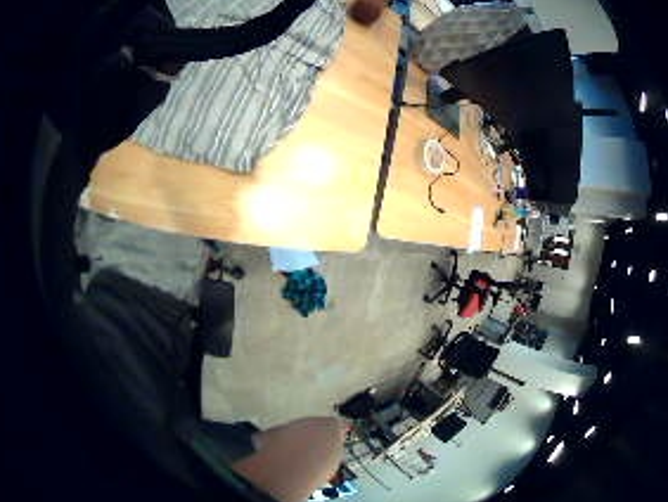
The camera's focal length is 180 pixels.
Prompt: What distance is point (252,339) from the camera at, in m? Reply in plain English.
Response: The range from the camera to point (252,339) is 1.269 m.

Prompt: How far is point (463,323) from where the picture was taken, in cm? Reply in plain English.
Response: From the lens, point (463,323) is about 259.7 cm away.

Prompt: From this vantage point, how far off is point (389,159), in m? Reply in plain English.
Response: The estimated depth of point (389,159) from the camera is 0.454 m.

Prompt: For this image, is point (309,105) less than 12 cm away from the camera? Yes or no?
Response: No.

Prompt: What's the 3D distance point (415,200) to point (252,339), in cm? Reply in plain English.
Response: The real-world distance between point (415,200) and point (252,339) is approximately 141.4 cm.

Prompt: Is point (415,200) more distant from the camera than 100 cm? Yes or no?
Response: No.

